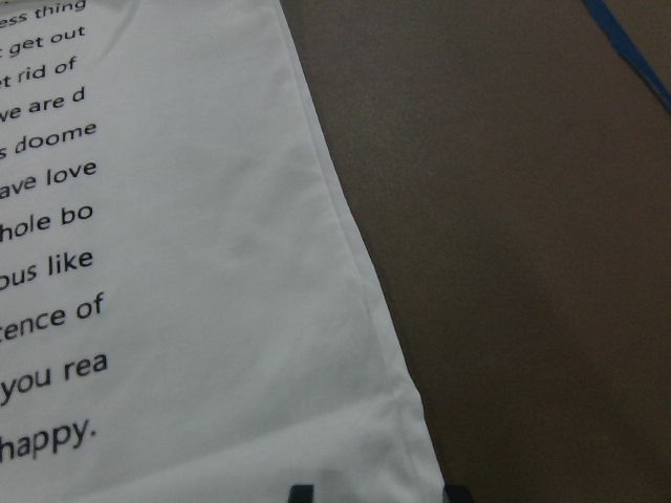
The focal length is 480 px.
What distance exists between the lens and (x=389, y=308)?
182 mm

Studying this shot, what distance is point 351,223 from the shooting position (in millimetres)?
196

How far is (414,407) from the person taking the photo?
0.539 feet

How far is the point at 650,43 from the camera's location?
22.4 cm

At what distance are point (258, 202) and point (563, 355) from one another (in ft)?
0.427

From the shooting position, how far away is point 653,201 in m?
0.192

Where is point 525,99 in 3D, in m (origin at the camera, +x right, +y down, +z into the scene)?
(0.084, -0.068, 0.217)

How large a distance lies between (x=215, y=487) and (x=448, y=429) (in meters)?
0.080

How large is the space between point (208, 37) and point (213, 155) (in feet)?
0.240

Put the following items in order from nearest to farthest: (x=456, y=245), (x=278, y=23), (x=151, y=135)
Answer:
(x=456, y=245), (x=151, y=135), (x=278, y=23)

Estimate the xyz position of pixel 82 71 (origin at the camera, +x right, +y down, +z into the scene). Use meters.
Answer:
(-0.128, -0.089, 0.242)

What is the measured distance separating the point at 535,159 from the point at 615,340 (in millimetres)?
78

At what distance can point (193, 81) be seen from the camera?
0.234m

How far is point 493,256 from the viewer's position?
0.615ft

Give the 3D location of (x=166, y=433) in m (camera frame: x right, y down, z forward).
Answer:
(-0.059, 0.064, 0.168)

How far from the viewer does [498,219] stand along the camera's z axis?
194 millimetres

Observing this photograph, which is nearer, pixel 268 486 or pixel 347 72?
pixel 268 486

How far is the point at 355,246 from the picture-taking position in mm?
191

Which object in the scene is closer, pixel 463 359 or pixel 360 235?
pixel 463 359

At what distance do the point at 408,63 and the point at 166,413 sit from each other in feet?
0.602

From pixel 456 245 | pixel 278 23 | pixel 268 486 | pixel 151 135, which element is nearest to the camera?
pixel 268 486

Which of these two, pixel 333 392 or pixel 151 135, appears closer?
pixel 333 392

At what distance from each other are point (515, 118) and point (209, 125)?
5.39 inches
